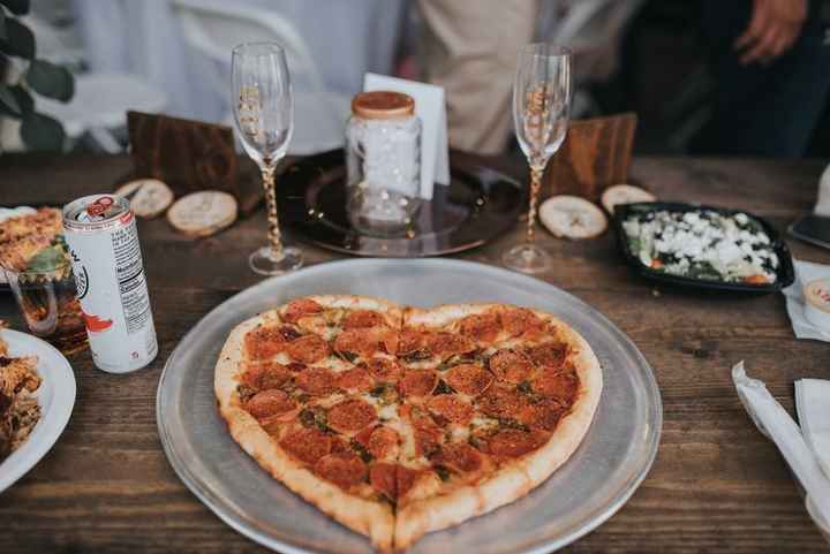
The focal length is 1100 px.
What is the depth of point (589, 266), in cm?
121.3
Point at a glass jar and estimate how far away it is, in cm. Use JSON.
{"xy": [383, 162], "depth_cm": 125.5}
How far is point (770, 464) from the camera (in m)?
0.95
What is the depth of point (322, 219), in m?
1.26
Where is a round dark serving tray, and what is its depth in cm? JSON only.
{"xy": [431, 226], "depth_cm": 125.4}
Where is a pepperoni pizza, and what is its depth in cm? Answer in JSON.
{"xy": [406, 405], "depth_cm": 98.4}
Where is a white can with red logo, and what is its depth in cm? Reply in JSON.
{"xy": [110, 282], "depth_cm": 95.5}
